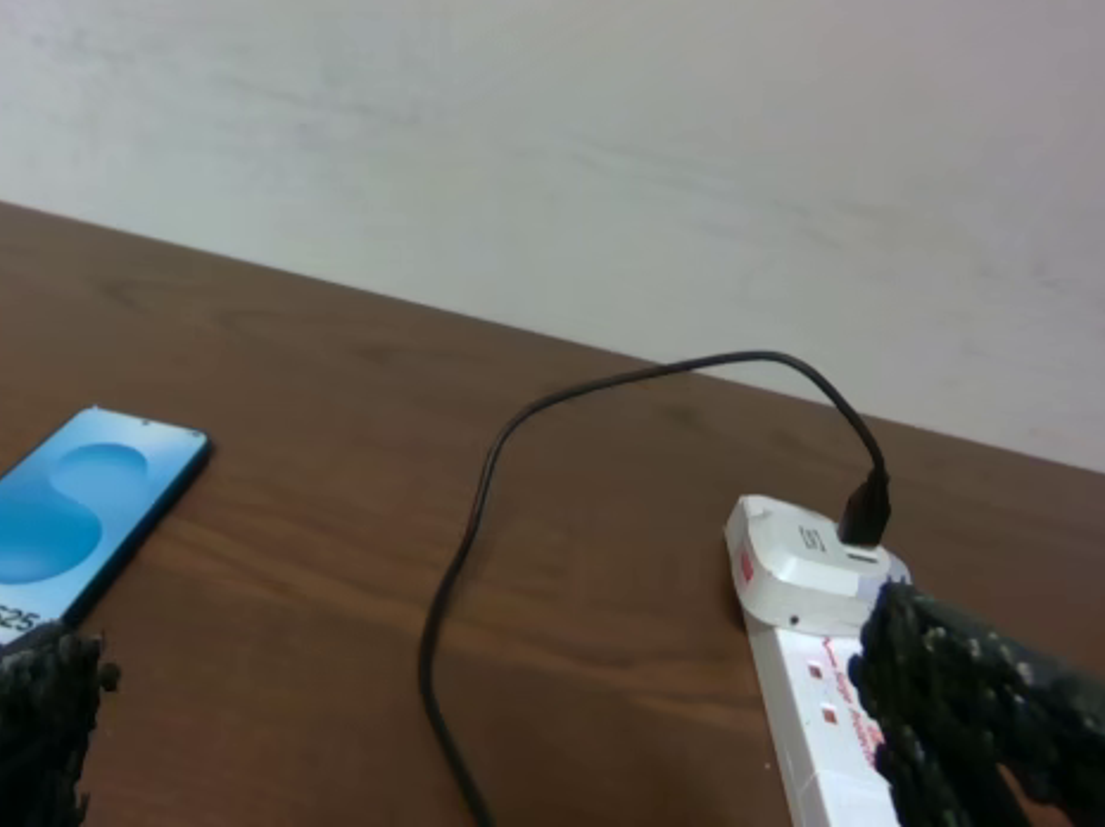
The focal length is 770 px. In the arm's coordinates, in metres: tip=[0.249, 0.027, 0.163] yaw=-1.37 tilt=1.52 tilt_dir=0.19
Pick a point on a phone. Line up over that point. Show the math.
Phone: at (17, 564)
Going straight down, the gripper lands: below the image
Error right in the image ≈ -0.152 m
Error up in the image ≈ 0.178 m
Image right, in the arm's axes = (cos(yaw), sin(yaw)) = (cos(-1.37), sin(-1.37)) = (0.199, -0.980)
Image up, in the arm's axes = (-sin(yaw), cos(yaw)) = (0.980, 0.199)
Move = error right × image right + error up × image up = -0.152 × (0.199, -0.980) + 0.178 × (0.980, 0.199) = (0.144, 0.184) m
Goal = tip + move = (0.249, 0.027) + (0.144, 0.184) = (0.393, 0.211) m
Distance to move = √(0.144² + 0.184²) = 0.234 m
Lined up before the move (within 0.02 m)? 0.234 ≥ 0.02, so no
